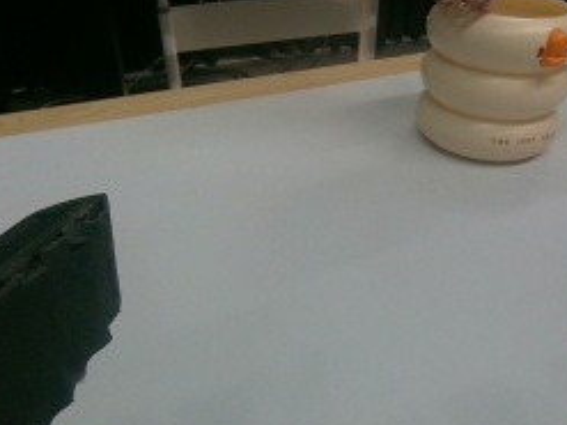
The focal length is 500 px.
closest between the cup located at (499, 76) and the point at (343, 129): The cup located at (499, 76).
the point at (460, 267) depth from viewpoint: 25.8 cm.
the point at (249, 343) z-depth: 22.2 cm.
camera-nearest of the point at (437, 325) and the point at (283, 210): The point at (437, 325).
